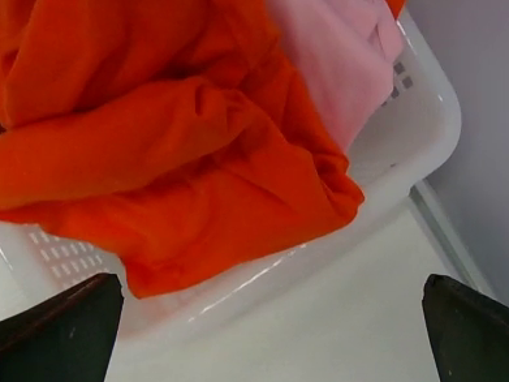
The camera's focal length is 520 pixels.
**If this photo were placed immediately to the right of another photo, would the cloth at x=164, y=141 be closer to the join than to this photo's outer edge?
Options: yes | no**
yes

**Were the white basket at x=410, y=137 exchanged with an item placed at the very middle of the picture, in which direction, left or right, would the white basket at x=410, y=137 be carried?
Options: right | left**
left

